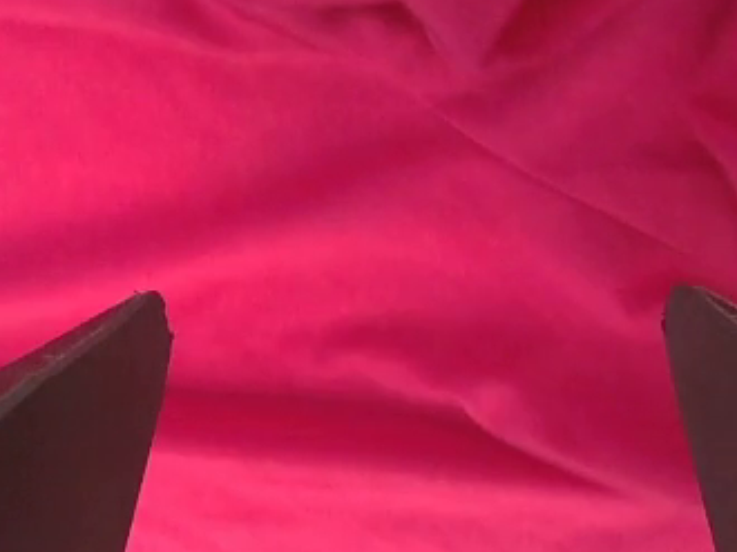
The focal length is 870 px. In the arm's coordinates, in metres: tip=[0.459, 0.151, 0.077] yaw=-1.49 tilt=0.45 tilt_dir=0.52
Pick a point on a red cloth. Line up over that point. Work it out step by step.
Red cloth: pixel (416, 135)
Going straight down, the gripper lands at: (473, 152)
Error right in the image ≈ -0.014 m
Error up in the image ≈ 0.002 m
Image right, in the arm's axes = (cos(yaw), sin(yaw)) = (cos(-1.49), sin(-1.49)) = (0.081, -0.997)
Image up, in the arm's axes = (-sin(yaw), cos(yaw)) = (0.997, 0.081)
Move = error right × image right + error up × image up = -0.014 × (0.081, -0.997) + 0.002 × (0.997, 0.081) = (0.001, 0.014) m
Goal = tip + move = (0.459, 0.151) + (0.001, 0.014) = (0.460, 0.165) m
Length of the move = √(0.001² + 0.014²) = 0.014 m
Lined up to begin with (within 0.02 m)? 0.014 < 0.02, so yes
